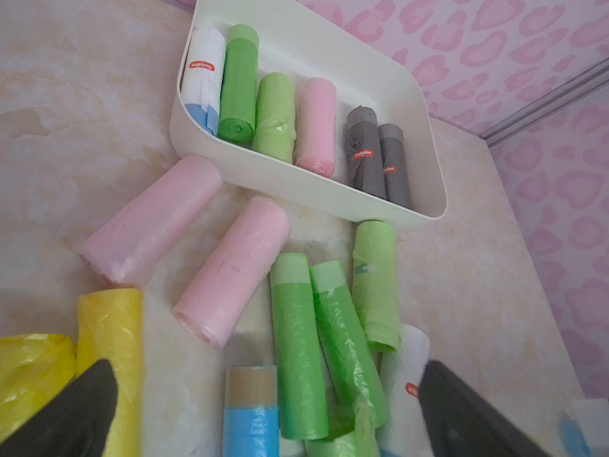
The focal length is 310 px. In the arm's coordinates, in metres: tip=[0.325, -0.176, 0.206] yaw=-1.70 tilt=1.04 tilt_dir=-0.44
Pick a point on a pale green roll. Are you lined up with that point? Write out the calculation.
Pale green roll: at (275, 107)
Where the gripper would land if lowered straight down: (151, 379)
Gap right in the picture: about 0.085 m
Gap up in the picture: about 0.264 m
Picture right, in the arm's axes = (cos(yaw), sin(yaw)) = (cos(-1.70), sin(-1.70)) = (-0.129, -0.992)
Picture up, in the arm's axes = (-sin(yaw), cos(yaw)) = (0.992, -0.129)
Move = gap right * picture right + gap up * picture up = 0.085 * (-0.129, -0.992) + 0.264 * (0.992, -0.129) = (0.251, -0.118) m
Target = tip + move = (0.325, -0.176) + (0.251, -0.118) = (0.576, -0.294) m
Distance to move = sqrt(0.251^2 + (-0.118)^2) = 0.277 m
Lined up (within 0.02 m)? 0.277 >= 0.02, so no
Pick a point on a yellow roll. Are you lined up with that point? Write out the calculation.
Yellow roll: at (111, 310)
Where the gripper would land if lowered straight down: (151, 379)
Gap right in the picture: about -0.041 m
Gap up in the picture: about 0.039 m
Picture right, in the arm's axes = (cos(yaw), sin(yaw)) = (cos(-1.70), sin(-1.70)) = (-0.129, -0.992)
Picture up, in the arm's axes = (-sin(yaw), cos(yaw)) = (0.992, -0.129)
Move = gap right * picture right + gap up * picture up = -0.041 * (-0.129, -0.992) + 0.039 * (0.992, -0.129) = (0.044, 0.036) m
Target = tip + move = (0.325, -0.176) + (0.044, 0.036) = (0.369, -0.140) m
Distance to move = sqrt(0.044^2 + 0.036^2) = 0.057 m
Lined up (within 0.02 m)? 0.057 >= 0.02, so no
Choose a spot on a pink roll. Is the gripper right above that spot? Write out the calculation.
Pink roll: at (210, 306)
Where the gripper would land if lowered straight down: (151, 379)
Gap right in the picture: about 0.028 m
Gap up in the picture: about 0.048 m
Picture right, in the arm's axes = (cos(yaw), sin(yaw)) = (cos(-1.70), sin(-1.70)) = (-0.129, -0.992)
Picture up, in the arm's axes = (-sin(yaw), cos(yaw)) = (0.992, -0.129)
Move = gap right * picture right + gap up * picture up = 0.028 * (-0.129, -0.992) + 0.048 * (0.992, -0.129) = (0.044, -0.034) m
Target = tip + move = (0.325, -0.176) + (0.044, -0.034) = (0.369, -0.210) m
Distance to move = sqrt(0.044^2 + (-0.034)^2) = 0.056 m
Lined up (within 0.02 m)? 0.056 >= 0.02, so no
